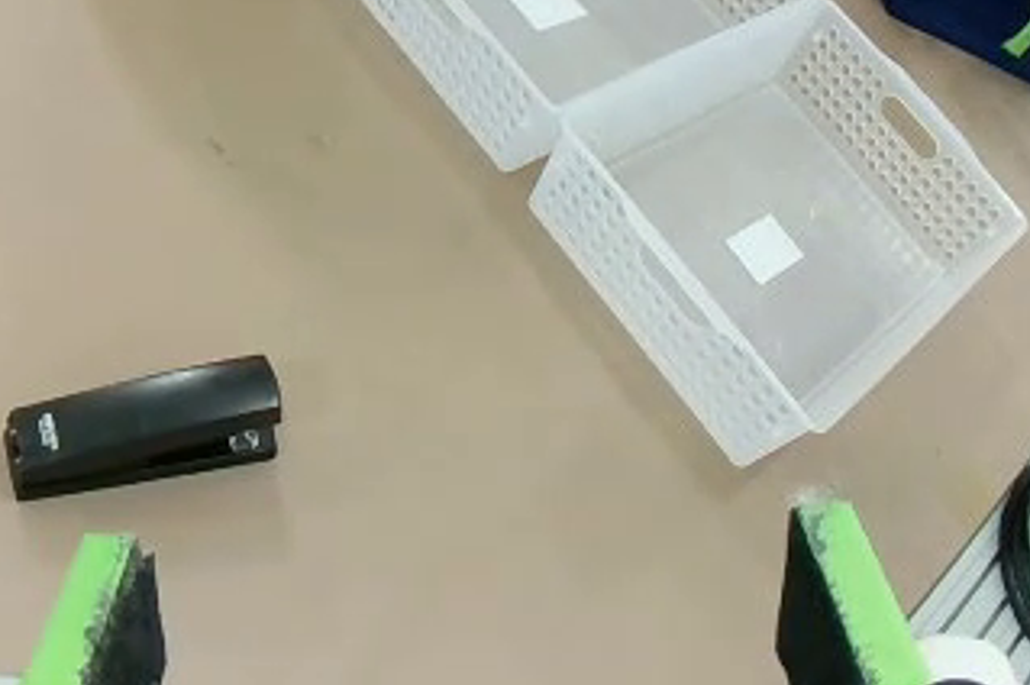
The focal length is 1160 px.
Q: I'd like the real length of the black stapler at (146, 424), please. (Unit: centimeters) Reply in plain English.
A: My estimate is 11.7 centimetres.
Q: What distance is the black stapler at (146, 424) from the camera at? (Unit: centimeters) Reply in plain English.
A: 46.6 centimetres, roughly.
